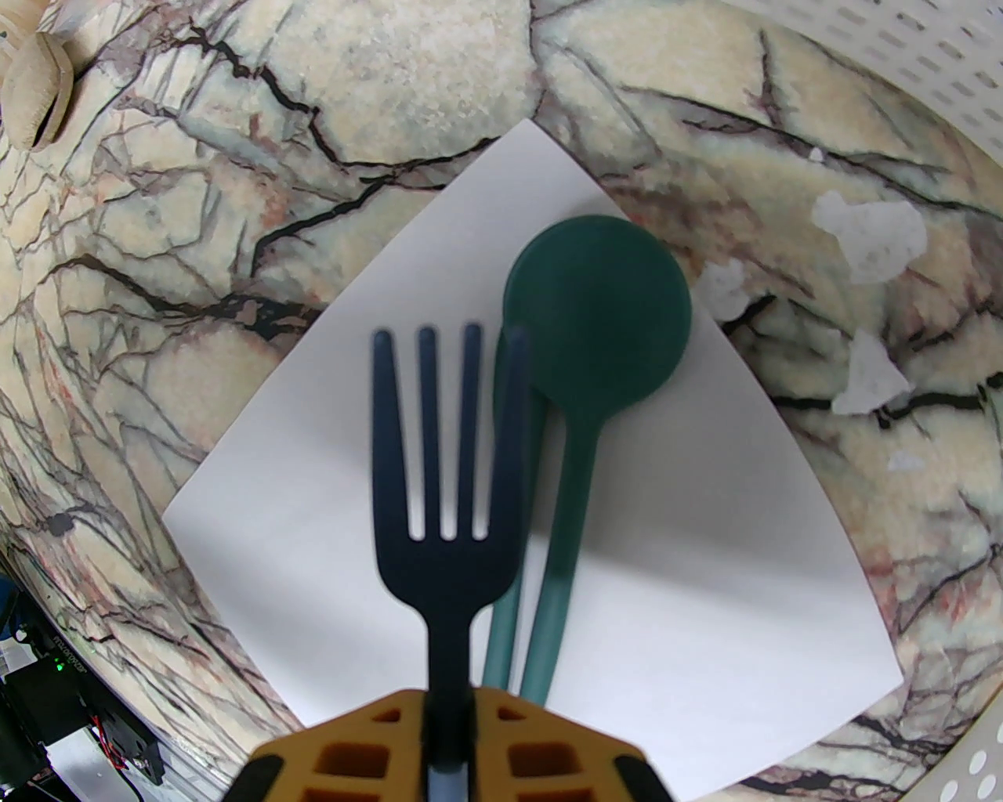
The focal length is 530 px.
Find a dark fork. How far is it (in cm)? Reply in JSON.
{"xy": [440, 577], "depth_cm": 7.9}
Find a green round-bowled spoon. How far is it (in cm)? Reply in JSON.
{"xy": [597, 294], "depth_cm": 10.4}
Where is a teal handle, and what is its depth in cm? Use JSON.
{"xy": [583, 435], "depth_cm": 11.8}
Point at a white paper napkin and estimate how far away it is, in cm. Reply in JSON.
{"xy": [725, 636], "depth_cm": 11.5}
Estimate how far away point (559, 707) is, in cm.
13.5
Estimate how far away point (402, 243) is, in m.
0.136
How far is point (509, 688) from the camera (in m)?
0.140
